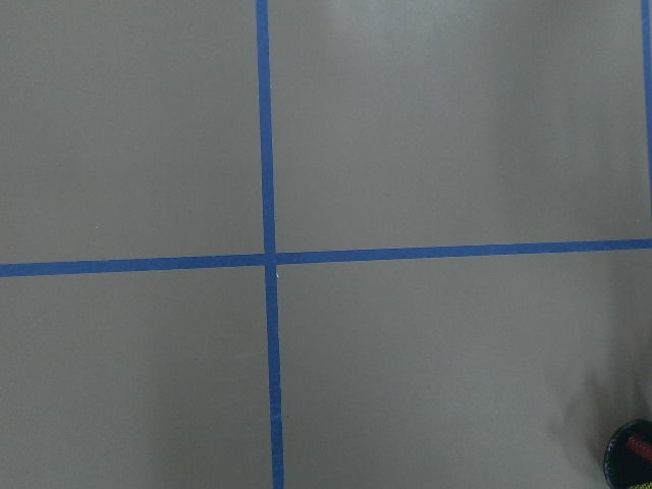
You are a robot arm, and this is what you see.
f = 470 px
[request] How distant is the spot at pixel (498, 384) from the spot at pixel (38, 99) in meters? Leave out the unit.
[reply] 0.473
[request] How far into the scene is the spot at pixel (38, 99), counting from the camera in meters? Leave out the unit.
[reply] 0.374
[request] Between the spot at pixel (168, 287) and the spot at pixel (9, 305), how far is it in meters? Leave out the unit.
[reply] 0.121
